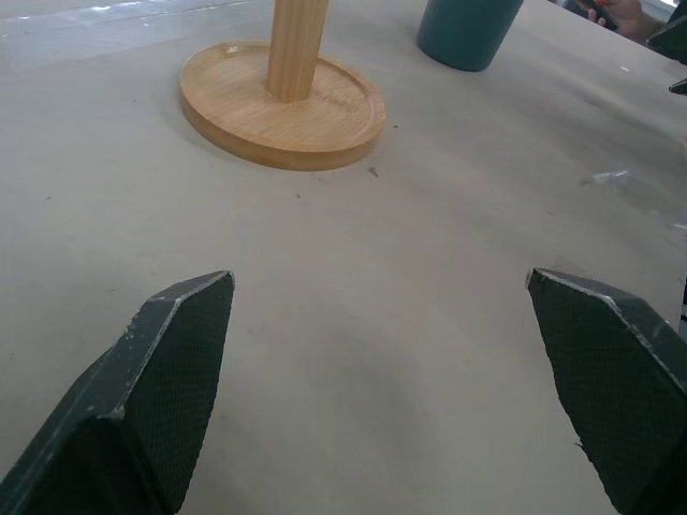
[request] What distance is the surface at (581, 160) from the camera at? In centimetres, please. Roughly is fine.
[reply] 32 cm
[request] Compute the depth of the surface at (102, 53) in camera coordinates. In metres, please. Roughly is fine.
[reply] 0.25 m
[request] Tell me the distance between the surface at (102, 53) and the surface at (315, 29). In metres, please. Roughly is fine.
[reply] 0.13 m
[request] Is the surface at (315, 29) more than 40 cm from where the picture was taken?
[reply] no
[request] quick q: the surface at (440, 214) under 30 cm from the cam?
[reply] yes
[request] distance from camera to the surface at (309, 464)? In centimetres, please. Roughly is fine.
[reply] 12 cm
